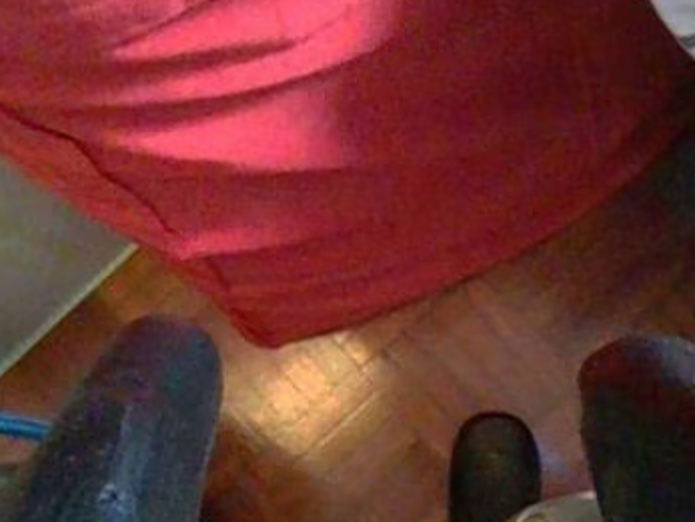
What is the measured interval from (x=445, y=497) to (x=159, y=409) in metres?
0.584

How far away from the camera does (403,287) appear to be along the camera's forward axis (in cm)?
56.7

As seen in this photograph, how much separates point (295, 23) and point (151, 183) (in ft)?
0.314

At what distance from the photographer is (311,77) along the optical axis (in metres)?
0.292

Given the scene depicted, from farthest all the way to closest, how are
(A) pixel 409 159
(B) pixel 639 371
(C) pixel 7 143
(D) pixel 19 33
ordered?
(A) pixel 409 159, (C) pixel 7 143, (D) pixel 19 33, (B) pixel 639 371

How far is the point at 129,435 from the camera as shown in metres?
0.070

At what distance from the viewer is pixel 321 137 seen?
327 mm

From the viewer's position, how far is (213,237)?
0.381 metres

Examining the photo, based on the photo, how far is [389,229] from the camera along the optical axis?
0.452 meters

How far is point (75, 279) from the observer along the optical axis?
2.053 feet

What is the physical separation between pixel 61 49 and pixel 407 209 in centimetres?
24.5

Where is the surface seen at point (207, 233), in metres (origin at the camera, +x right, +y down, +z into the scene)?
(-0.066, -0.013, 0.376)

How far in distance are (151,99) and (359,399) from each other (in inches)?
16.78

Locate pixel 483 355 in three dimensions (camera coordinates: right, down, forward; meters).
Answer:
(0.108, 0.076, 0.643)

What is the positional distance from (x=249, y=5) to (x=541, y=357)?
461 mm

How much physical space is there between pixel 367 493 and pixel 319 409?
7.7cm

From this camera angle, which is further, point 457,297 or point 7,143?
point 457,297

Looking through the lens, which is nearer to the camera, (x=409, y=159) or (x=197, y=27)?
(x=197, y=27)

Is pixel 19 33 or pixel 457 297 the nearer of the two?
pixel 19 33

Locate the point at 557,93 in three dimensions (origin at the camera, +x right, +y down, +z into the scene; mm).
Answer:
(111, -89, 434)

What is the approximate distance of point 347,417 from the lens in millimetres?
644

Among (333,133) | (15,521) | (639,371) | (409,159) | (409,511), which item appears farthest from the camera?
(409,511)

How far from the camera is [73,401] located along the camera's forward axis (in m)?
0.076
